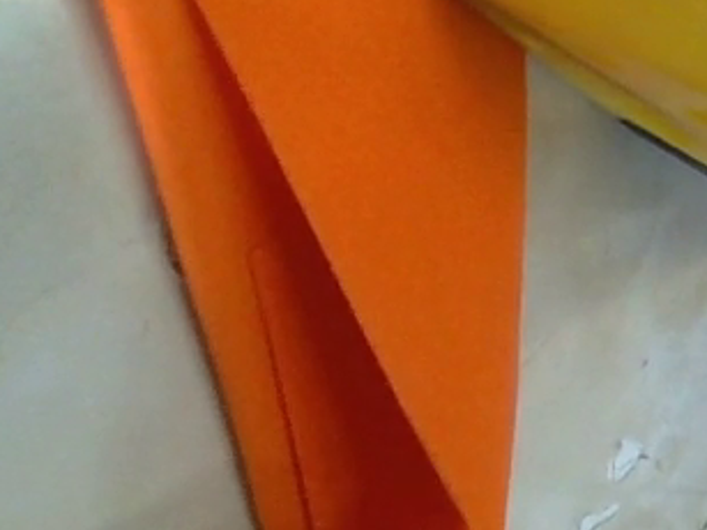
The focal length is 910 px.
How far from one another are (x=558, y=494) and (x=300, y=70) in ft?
0.236

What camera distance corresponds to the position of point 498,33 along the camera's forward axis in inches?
3.23

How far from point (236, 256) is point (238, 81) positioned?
0.013 m

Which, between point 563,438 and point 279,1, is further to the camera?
point 563,438

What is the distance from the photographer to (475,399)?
87mm

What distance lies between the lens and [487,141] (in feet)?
0.274

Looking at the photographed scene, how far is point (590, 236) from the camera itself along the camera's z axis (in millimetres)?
108

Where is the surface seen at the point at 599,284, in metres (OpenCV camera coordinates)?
(0.031, 0.002, 0.112)

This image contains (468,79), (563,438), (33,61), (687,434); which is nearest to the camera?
(33,61)

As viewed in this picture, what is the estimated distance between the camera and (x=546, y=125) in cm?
9.7

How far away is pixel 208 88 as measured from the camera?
0.064 meters

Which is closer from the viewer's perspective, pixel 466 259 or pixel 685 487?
pixel 466 259

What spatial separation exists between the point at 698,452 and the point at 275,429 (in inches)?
3.96

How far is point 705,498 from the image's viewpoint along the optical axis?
0.512ft

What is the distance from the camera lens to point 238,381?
7.1 centimetres

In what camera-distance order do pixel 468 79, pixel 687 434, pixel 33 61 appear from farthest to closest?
pixel 687 434, pixel 468 79, pixel 33 61

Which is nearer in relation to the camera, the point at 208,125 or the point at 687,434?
the point at 208,125

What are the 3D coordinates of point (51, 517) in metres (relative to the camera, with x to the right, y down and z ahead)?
(-0.021, 0.018, 0.063)

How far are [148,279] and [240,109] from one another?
1.4 centimetres

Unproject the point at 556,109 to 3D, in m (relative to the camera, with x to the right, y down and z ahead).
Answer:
(0.022, -0.016, 0.098)

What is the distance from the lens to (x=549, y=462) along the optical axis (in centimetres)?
11.2
